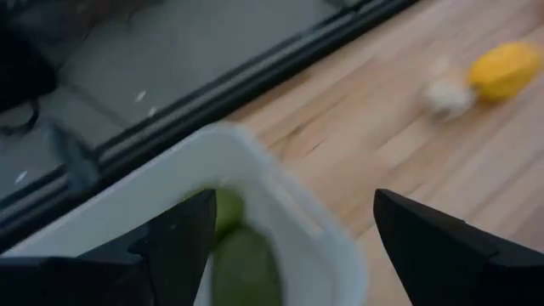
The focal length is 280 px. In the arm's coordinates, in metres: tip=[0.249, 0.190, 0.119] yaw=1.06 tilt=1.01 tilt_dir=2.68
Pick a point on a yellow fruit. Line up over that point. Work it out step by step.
Yellow fruit: pixel (505, 69)
Going straight down, the gripper lands at: (301, 278)
Error right in the image ≈ 0.189 m
Error up in the image ≈ 0.156 m
Image right, in the arm's axes = (cos(yaw), sin(yaw)) = (cos(1.06), sin(1.06)) = (0.489, 0.872)
Image up, in the arm's axes = (-sin(yaw), cos(yaw)) = (-0.872, 0.489)
Move = error right × image right + error up × image up = 0.189 × (0.489, 0.872) + 0.156 × (-0.872, 0.489) = (-0.044, 0.241) m
Goal = tip + move = (0.249, 0.190) + (-0.044, 0.241) = (0.205, 0.431) m
Distance to move = √((-0.044)² + 0.241²) = 0.245 m
Already lined up (within 0.02 m)? 0.245 ≥ 0.02, so no
